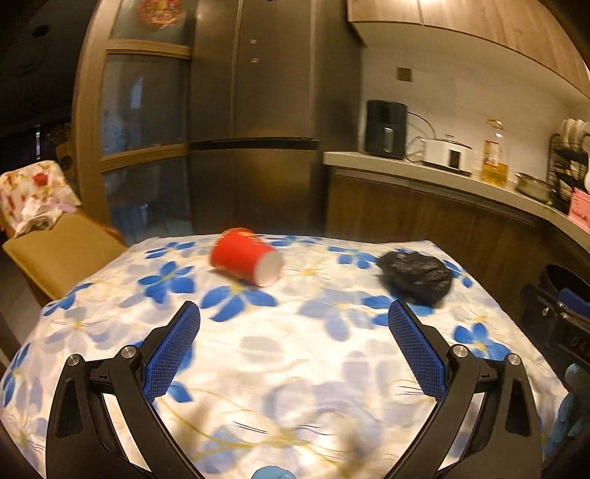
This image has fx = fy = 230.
Point (x=360, y=224) — depth (inches)? Just the number.
Answer: 34.8
closest to cam between point (x=233, y=245) and point (x=309, y=161)?
Answer: point (x=233, y=245)
Nearer to camera: point (x=169, y=228), or point (x=140, y=272)?
Answer: point (x=140, y=272)
What depth would a depth sensor at the camera report for point (x=318, y=274) (inches)? Just the number.
Answer: 13.1
How far away does point (x=305, y=194) sit from the point where this was shot (inches)? Just the number.
Answer: 32.2
